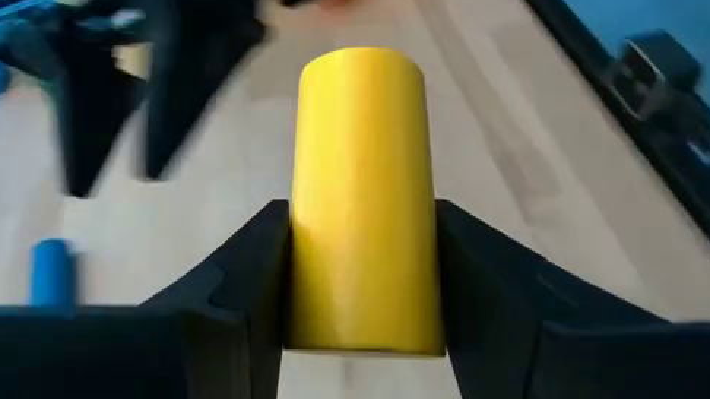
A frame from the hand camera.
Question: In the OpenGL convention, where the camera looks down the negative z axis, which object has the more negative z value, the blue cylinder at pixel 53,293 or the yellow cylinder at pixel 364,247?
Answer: The blue cylinder.

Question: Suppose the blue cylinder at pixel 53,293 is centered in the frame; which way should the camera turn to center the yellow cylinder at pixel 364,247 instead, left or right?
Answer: Right.

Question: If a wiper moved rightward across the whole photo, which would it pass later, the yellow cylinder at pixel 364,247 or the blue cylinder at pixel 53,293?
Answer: The yellow cylinder.

